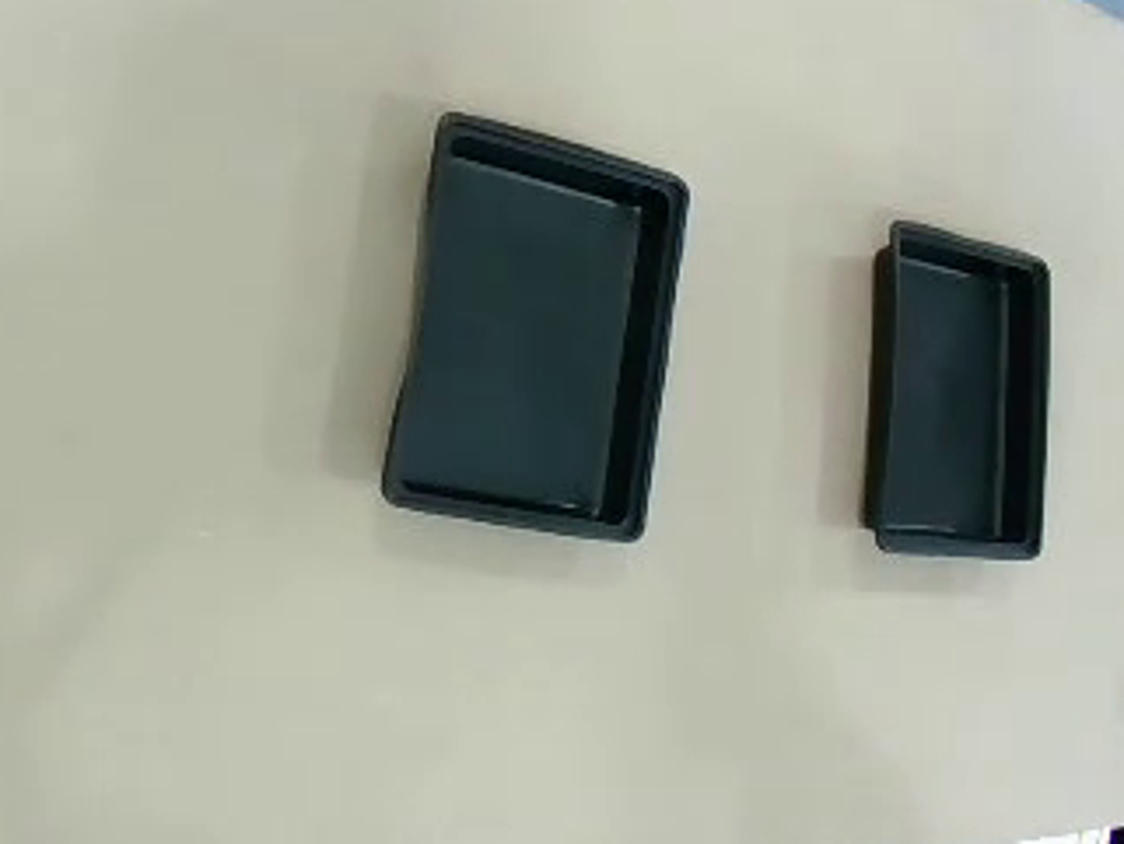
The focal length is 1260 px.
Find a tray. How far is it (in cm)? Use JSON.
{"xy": [547, 243], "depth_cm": 62.8}
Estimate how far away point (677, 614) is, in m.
0.661
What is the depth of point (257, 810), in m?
0.586
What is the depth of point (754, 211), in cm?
67.4
